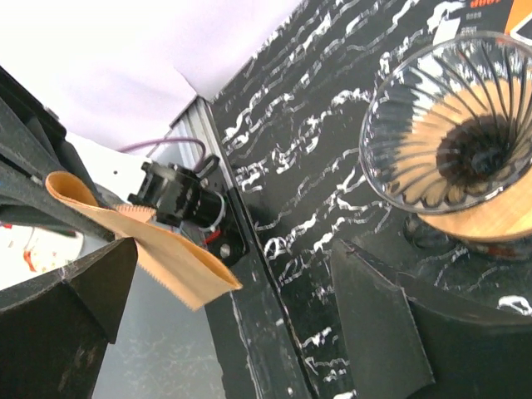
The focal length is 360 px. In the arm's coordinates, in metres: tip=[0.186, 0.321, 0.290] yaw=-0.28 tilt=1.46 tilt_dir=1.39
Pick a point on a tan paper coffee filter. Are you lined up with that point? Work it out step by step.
Tan paper coffee filter: pixel (183, 266)
Going straight down, the gripper lands at: (439, 336)
Error right in the picture ≈ -0.020 m
Error up in the picture ≈ -0.006 m (as if seen from straight overhead; perspective puts the point's pixel above the landing spot)
Picture right, in the arm's axes = (cos(yaw), sin(yaw)) = (cos(-0.28), sin(-0.28)) = (0.961, -0.276)
Picture up, in the arm's axes = (-sin(yaw), cos(yaw)) = (0.276, 0.961)
Move = error right × picture right + error up × picture up = -0.020 × (0.961, -0.276) + (-0.006) × (0.276, 0.961) = (-0.021, 0.000) m
Goal = tip + move = (0.186, 0.321) + (-0.021, 0.000) = (0.165, 0.321) m
Distance to move = √((-0.021)² + 0.000²) = 0.021 m
Lined up (within 0.02 m)? 0.021 ≥ 0.02, so no
